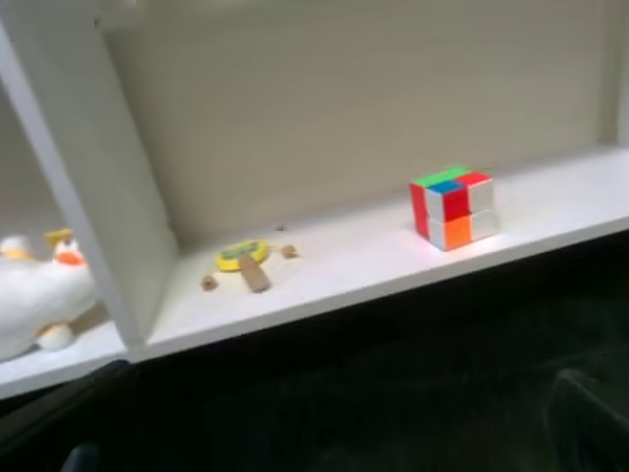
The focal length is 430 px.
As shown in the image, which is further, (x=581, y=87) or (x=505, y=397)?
(x=581, y=87)

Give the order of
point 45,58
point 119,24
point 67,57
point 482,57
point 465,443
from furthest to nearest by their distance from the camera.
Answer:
1. point 482,57
2. point 119,24
3. point 67,57
4. point 45,58
5. point 465,443

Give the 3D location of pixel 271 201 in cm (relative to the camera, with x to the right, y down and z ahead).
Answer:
(-5.0, -4.2, 52.4)

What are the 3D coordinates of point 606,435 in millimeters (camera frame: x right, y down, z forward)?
(53, 36, 72)

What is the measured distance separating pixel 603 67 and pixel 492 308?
1.208 feet

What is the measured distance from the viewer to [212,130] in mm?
481

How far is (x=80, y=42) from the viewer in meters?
0.384

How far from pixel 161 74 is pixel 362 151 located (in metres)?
0.231

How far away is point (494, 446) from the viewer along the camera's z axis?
9.43 inches

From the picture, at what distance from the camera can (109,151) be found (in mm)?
382

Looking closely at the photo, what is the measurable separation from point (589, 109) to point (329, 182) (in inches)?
13.56

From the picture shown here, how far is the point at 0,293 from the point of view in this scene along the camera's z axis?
0.370 m

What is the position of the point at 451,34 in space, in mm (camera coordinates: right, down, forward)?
(153, -224, 467)

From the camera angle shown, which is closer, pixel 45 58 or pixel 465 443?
pixel 465 443

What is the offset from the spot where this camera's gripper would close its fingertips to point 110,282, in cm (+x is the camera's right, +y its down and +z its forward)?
(-15.2, 0.3, 21.7)

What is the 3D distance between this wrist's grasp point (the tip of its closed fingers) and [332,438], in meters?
0.205

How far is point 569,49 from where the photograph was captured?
0.485 m

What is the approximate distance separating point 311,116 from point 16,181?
1.067ft

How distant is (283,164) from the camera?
0.507 metres

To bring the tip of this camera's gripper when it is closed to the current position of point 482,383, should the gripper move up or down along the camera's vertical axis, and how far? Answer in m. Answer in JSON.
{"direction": "down", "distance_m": 0.070}

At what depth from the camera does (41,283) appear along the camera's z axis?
0.378 metres

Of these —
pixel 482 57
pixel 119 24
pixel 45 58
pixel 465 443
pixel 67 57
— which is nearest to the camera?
pixel 465 443

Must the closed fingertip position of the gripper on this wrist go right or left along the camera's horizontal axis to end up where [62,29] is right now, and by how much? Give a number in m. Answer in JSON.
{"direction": "left", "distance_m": 0.207}

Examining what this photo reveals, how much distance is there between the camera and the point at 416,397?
0.285 m

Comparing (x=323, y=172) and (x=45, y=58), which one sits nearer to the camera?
(x=45, y=58)

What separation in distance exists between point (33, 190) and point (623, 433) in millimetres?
556
